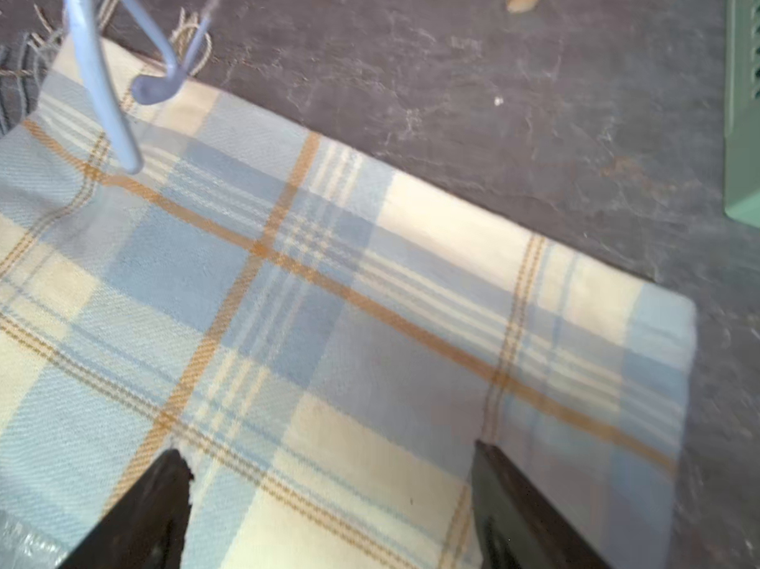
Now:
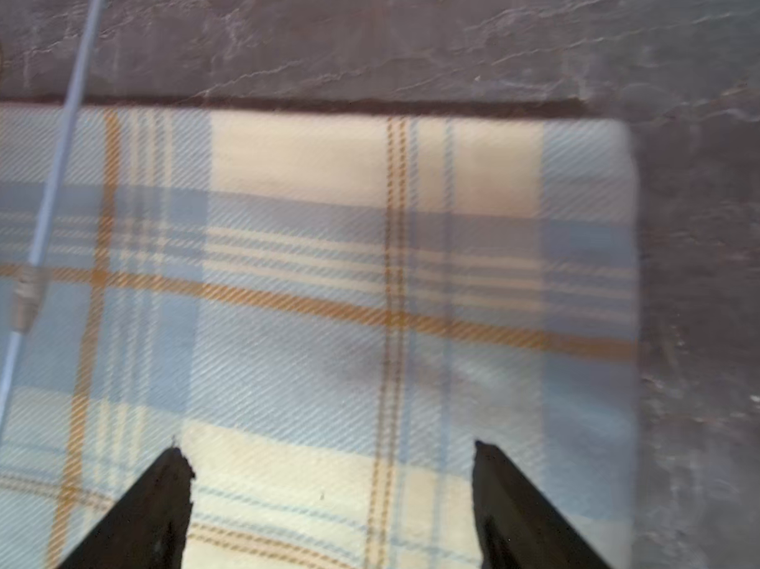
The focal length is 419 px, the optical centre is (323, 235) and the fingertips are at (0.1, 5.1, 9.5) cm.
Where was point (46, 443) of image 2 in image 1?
[160, 368]
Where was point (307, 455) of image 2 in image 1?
[409, 461]
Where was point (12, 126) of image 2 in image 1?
[227, 108]
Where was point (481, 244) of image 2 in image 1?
[579, 348]
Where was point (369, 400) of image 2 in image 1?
[470, 434]
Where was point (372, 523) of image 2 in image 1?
[450, 538]
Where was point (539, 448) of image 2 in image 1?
[599, 519]
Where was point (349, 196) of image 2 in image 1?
[487, 274]
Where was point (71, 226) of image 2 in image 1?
[247, 201]
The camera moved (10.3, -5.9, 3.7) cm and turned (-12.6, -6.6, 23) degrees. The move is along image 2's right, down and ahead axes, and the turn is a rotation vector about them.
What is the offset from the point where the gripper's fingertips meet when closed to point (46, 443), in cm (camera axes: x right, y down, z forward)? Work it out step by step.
In image 1: (160, 368)
Lens distortion: small
With the camera's turn undone = (160, 368) rotated by (12.6, 6.6, -23) degrees = (261, 310)
Disparity in x = 261 - 46 = 215 px
Pixels from centre = 261 - 323 = -62 px
Depth = (focal length * move right - pixels from centre * move ahead) / disparity = (419 * 10.3 - (-62) * 3.7) / 215 = (4315.7 - (-229.4)) / 215 = 4545.1 / 215 = 21.1 cm
Right of the camera ~ -13.9 cm
Down from the camera ~ 9.9 cm
Offset = (right, down, depth) - fingertips = (-13.9, 9.9, 21.1) - (0.1, 5.1, 9.5) = (-14.0, 4.8, 11.6) cm
Is that point where the fingertips would close? no
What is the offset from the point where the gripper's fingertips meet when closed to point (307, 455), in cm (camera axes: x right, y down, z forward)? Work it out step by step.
In image 1: (409, 461)
Lens distortion: small
With the camera's turn undone = (409, 461) rotated by (12.6, 6.6, -23) degrees = (513, 305)
Disparity in x = 513 - 307 = 206 px
Pixels from centre = 513 - 323 = 190 px
Depth = (focal length * move right - pixels from centre * move ahead) / disparity = (419 * 10.3 - 190 * 3.7) / 206 = (4315.7 - 703) / 206 = 3612.7 / 206 = 17.5 cm
Right of the camera ~ -0.7 cm
Down from the camera ~ 8.6 cm
Offset = (right, down, depth) - fingertips = (-0.7, 8.6, 17.5) - (0.1, 5.1, 9.5) = (-0.8, 3.5, 8.0) cm
Is that point where the fingertips would close? no
